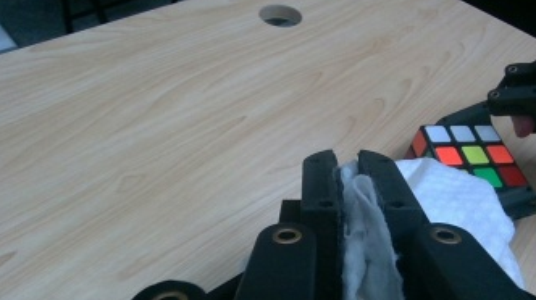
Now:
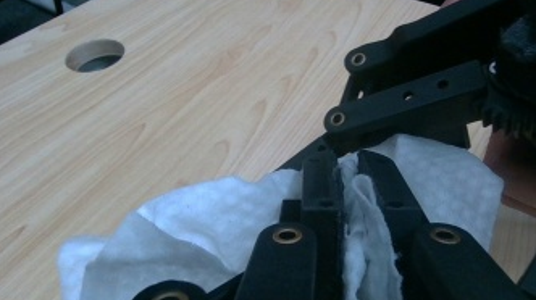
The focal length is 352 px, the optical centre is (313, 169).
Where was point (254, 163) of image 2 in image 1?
[403, 119]
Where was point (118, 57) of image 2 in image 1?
[295, 21]
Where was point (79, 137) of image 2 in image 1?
[276, 69]
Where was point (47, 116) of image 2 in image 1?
[251, 50]
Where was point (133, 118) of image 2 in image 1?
[313, 66]
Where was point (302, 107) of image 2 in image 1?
[438, 90]
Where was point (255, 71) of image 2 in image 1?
[402, 57]
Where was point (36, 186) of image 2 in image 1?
[249, 93]
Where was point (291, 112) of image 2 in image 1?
[430, 92]
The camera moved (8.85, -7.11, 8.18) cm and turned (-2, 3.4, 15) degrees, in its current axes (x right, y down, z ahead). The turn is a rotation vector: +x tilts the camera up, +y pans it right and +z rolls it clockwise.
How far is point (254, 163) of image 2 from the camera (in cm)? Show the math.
In image 1: (403, 119)
Lens distortion: small
Corrected for the turn = (403, 119) rotated by (2, -3.4, -15) degrees = (364, 88)
Disparity in x = 364 - 254 = 110 px
Pixels from centre = 364 - 313 = 51 px
Depth = (focal length × move right - pixels from centre × move ahead) / disparity = (352 × 8.85 - 51 × 8.18) / 110 = (3115.2 - 417.18) / 110 = 2698.02 / 110 = 24.5 cm
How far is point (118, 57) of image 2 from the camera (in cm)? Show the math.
In image 1: (295, 21)
Lens distortion: small
Corrected for the turn = (295, 21) rotated by (2, -3.4, -15) degrees = (233, 18)
Disparity in x = 233 - 118 = 115 px
Pixels from centre = 233 - 313 = -80 px
Depth = (focal length × move right - pixels from centre × move ahead) / disparity = (352 × 8.85 - (-80) × 8.18) / 115 = (3115.2 - (-654.4)) / 115 = 3769.6 / 115 = 32.8 cm
